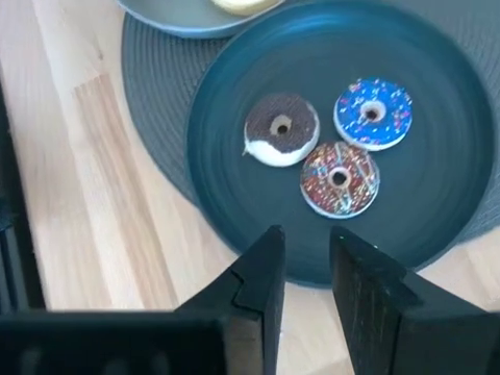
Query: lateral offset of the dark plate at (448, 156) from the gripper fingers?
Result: 9.6 cm to the right
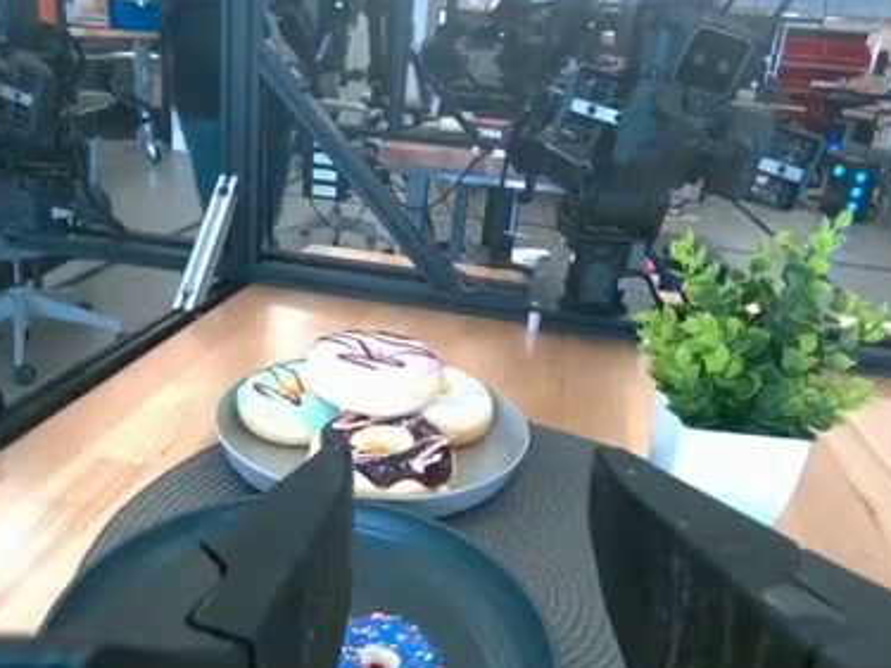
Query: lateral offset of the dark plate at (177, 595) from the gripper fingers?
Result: 2.9 cm to the left
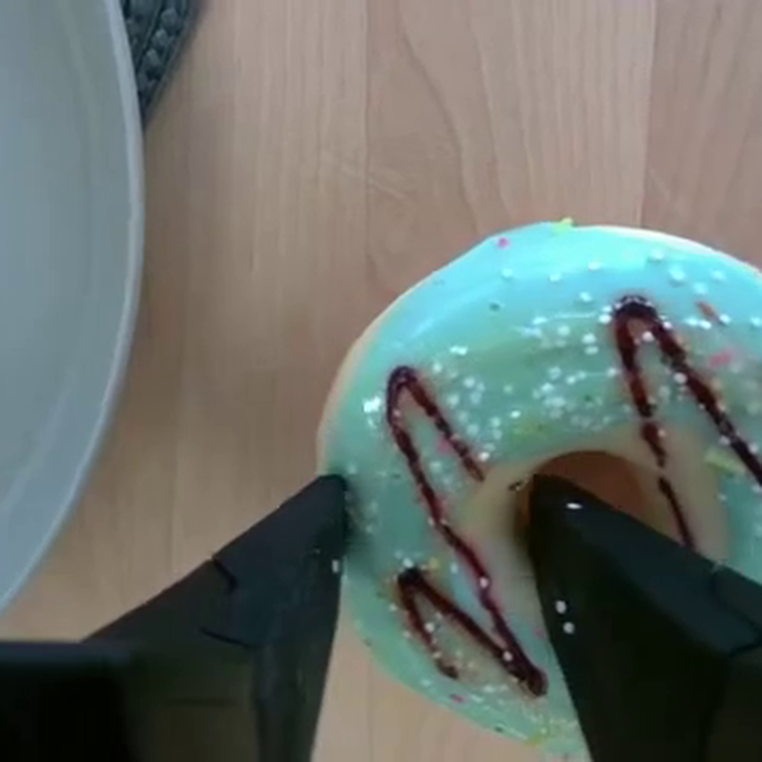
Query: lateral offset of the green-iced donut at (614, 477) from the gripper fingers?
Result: 2.6 cm to the right
